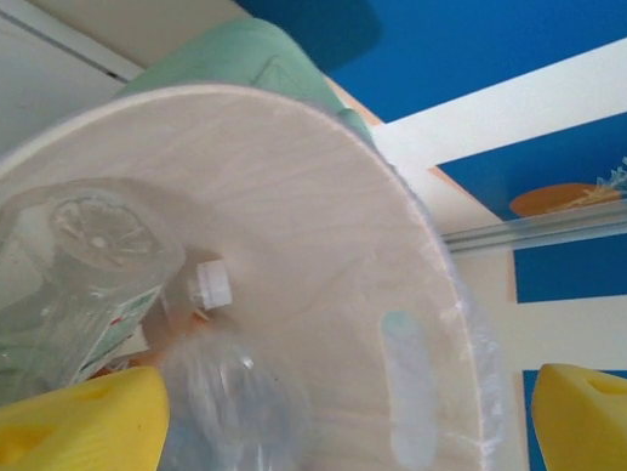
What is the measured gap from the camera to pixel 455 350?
0.258 metres

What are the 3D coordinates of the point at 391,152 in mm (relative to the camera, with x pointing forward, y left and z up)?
(631, -104, 112)

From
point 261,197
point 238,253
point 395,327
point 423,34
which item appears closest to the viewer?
point 261,197

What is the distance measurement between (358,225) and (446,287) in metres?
0.058

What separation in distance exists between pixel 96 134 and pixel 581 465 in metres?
0.137

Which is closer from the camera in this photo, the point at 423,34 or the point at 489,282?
the point at 423,34

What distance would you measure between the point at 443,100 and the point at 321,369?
340 millimetres

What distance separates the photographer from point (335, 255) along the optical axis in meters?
0.279

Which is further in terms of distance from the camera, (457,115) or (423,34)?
(457,115)

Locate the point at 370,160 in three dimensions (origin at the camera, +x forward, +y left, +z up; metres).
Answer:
(0.217, -0.026, 0.034)

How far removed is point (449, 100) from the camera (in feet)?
1.687

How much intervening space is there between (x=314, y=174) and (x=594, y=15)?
327 millimetres

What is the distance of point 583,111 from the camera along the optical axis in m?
0.508

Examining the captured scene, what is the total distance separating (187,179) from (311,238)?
0.079 m

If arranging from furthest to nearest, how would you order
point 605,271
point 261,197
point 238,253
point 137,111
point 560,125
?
point 605,271, point 560,125, point 238,253, point 261,197, point 137,111

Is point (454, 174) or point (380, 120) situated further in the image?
point (454, 174)

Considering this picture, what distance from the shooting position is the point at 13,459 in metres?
0.070

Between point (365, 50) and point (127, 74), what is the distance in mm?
233

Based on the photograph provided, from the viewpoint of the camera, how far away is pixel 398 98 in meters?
0.520

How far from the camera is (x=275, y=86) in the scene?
0.944 feet

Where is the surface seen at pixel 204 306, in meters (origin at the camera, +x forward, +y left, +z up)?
(0.318, 0.071, -0.046)

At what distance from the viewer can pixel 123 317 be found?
0.205 m

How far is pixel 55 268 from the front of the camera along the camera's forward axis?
0.196 metres
